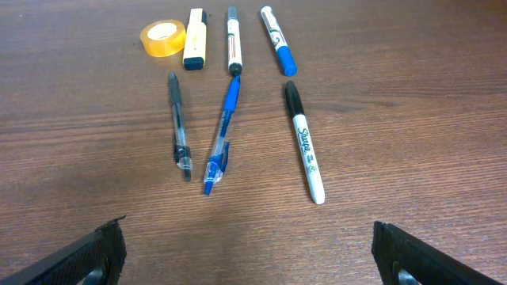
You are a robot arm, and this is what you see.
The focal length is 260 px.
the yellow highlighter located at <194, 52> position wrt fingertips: Left 7 cm, then up 4 cm, then forward 25 cm
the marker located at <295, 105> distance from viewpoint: 25 cm
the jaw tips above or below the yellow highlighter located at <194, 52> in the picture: Below
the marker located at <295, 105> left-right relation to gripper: Right
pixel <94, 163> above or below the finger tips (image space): Above
